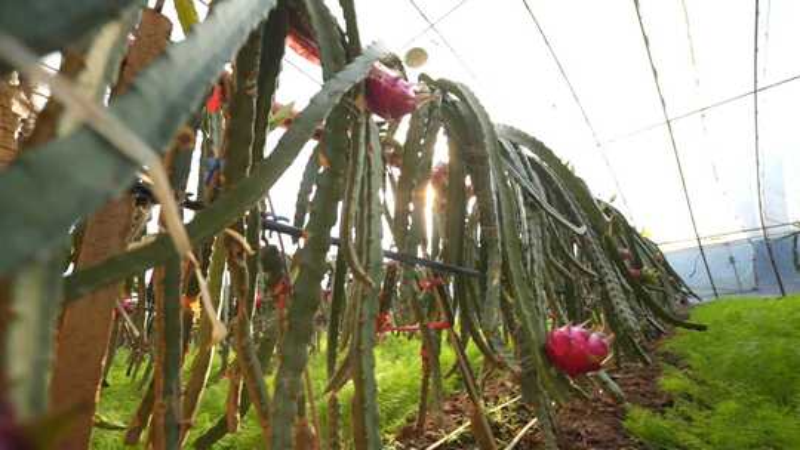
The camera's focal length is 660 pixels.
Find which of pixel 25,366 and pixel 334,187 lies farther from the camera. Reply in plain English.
The farther one is pixel 334,187.
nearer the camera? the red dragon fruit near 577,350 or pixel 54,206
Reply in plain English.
The closer one is pixel 54,206.
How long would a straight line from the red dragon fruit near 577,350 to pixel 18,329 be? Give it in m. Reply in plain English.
Close to 0.949 m.
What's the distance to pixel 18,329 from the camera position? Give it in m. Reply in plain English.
It's roughly 0.396 m from the lens.
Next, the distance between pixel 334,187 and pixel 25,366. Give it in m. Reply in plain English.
Somewhere around 0.577 m.
